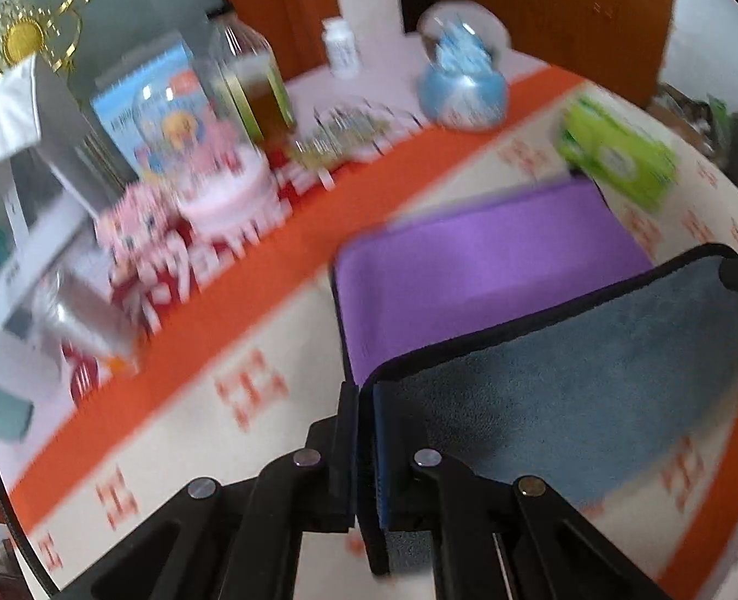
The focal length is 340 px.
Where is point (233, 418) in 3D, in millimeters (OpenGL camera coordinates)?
(-97, -85, -218)

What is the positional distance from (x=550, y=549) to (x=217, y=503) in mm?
68

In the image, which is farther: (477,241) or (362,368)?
(477,241)

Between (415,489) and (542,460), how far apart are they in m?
0.10

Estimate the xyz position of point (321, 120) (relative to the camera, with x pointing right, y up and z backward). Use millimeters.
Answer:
(-60, 233, -391)

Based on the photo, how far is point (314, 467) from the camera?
72mm

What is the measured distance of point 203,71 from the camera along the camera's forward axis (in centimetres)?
27.3

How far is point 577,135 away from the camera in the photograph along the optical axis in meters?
0.28

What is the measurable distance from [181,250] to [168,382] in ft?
0.48

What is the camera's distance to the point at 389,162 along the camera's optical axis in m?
0.33

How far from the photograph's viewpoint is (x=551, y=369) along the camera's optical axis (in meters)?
0.14

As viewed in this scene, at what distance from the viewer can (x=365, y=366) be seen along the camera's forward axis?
0.22 meters

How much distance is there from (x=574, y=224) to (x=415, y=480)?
27.0 centimetres

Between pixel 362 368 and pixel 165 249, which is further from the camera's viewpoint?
pixel 165 249

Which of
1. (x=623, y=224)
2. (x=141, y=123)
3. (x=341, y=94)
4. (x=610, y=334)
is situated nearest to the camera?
(x=610, y=334)

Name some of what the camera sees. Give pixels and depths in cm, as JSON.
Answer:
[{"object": "bottle", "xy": [252, 85], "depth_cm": 29.9}, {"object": "towel", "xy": [481, 260], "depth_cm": 24.7}]

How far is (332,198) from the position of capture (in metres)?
0.31

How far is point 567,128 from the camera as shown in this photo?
0.927 ft
